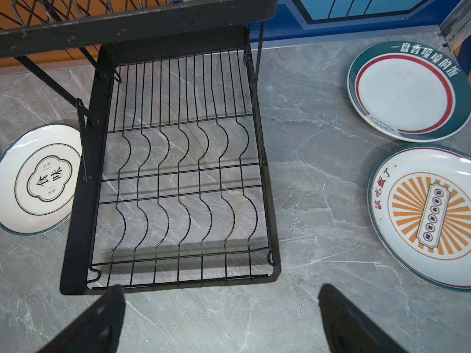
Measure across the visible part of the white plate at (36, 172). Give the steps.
Real size ≈ 19.6 cm
Edge pixels: (24, 234), (43, 126)
Size in pixels = √((43 − 24)² + (234 − 126)²) = 110 px
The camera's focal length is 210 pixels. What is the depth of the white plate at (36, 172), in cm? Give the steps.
Depth = focal length × real size ÷ size in pixels = 210 × 19.6 ÷ 110 = 37.4 cm
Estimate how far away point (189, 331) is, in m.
0.30
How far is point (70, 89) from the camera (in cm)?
46.0
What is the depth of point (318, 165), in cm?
36.1
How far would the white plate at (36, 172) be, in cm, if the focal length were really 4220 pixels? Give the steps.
Depth = focal length × real size ÷ size in pixels = 4220 × 19.6 ÷ 110 = 751.9 cm
